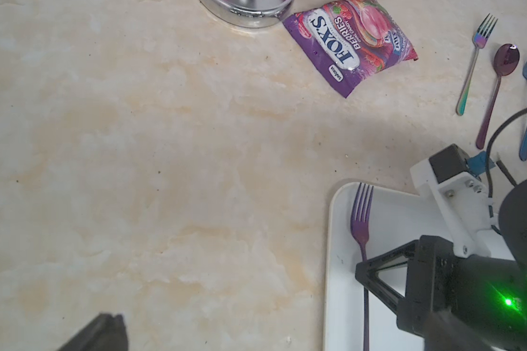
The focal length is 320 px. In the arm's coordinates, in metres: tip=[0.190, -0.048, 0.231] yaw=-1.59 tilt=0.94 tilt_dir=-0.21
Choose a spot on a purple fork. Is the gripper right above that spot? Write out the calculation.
Purple fork: pixel (359, 220)
Where the gripper would land: (199, 302)
Offset right in the image ~ 0.163 m
Offset up in the image ~ 0.073 m
Image right, in the arm's axes = (cos(yaw), sin(yaw)) = (cos(-1.59), sin(-1.59)) = (-0.019, -1.000)
Image up, in the arm's axes = (-sin(yaw), cos(yaw)) = (1.000, -0.019)
Move = offset right * image right + offset up * image up = 0.163 * (-0.019, -1.000) + 0.073 * (1.000, -0.019) = (0.070, -0.164) m
New position = tip + move = (0.190, -0.048) + (0.070, -0.164) = (0.260, -0.212) m
Distance to move = sqrt(0.070**2 + (-0.164)**2) = 0.178 m
Lined up (within 0.02 m)? 0.178 >= 0.02, so no
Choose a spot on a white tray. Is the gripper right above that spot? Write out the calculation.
White tray: pixel (330, 283)
Where the gripper would land: (199, 302)
Offset right in the image ~ 0.128 m
Offset up in the image ~ 0.015 m
Image right, in the arm's axes = (cos(yaw), sin(yaw)) = (cos(-1.59), sin(-1.59)) = (-0.019, -1.000)
Image up, in the arm's axes = (-sin(yaw), cos(yaw)) = (1.000, -0.019)
Move = offset right * image right + offset up * image up = 0.128 * (-0.019, -1.000) + 0.015 * (1.000, -0.019) = (0.013, -0.128) m
New position = tip + move = (0.190, -0.048) + (0.013, -0.128) = (0.203, -0.176) m
Distance to move = sqrt(0.013**2 + (-0.128)**2) = 0.129 m
Lined up (within 0.02 m)? 0.129 >= 0.02, so no
